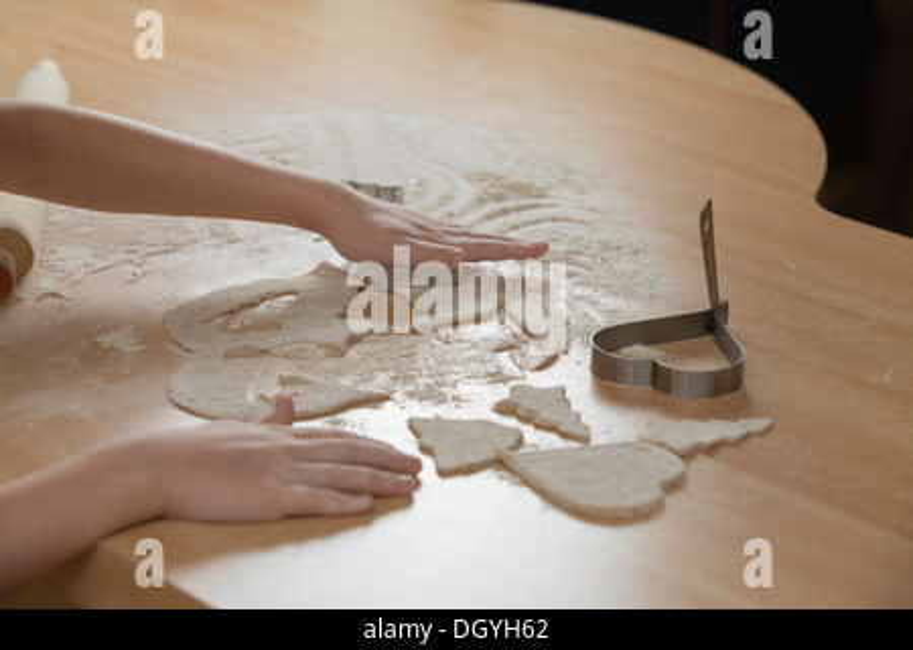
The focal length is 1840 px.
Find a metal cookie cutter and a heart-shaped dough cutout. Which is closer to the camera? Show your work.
Metal cookie cutter: pixel (676, 334), depth ≈ 112.5 cm
Heart-shaped dough cutout: pixel (601, 478), depth ≈ 96.5 cm
Compare the depths: 96.5 < 112.5
Closer to the camera: heart-shaped dough cutout
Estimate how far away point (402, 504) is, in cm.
94.7
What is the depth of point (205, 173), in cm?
119.0
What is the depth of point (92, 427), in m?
1.002
